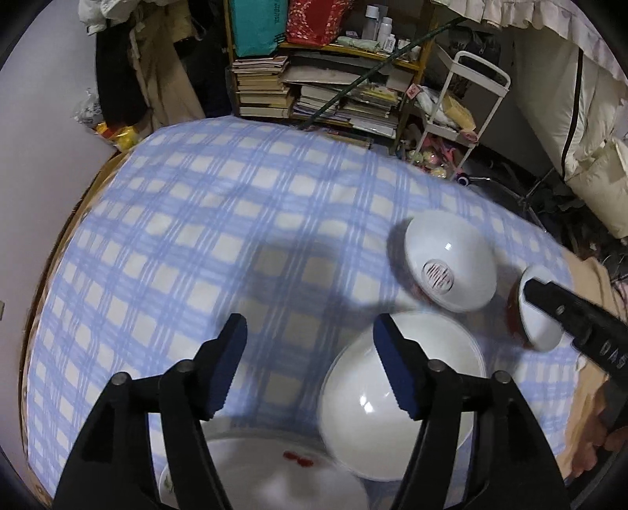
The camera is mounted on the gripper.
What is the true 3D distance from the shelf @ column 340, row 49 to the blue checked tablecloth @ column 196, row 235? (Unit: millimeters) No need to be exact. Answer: 776 millimetres
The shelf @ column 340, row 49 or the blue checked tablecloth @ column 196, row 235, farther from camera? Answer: The shelf
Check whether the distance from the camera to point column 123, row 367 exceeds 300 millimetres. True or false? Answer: False
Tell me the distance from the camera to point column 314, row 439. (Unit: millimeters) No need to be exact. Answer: 170 millimetres
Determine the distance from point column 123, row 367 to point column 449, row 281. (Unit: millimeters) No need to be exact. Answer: 373 millimetres
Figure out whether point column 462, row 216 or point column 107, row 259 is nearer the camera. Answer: Point column 107, row 259
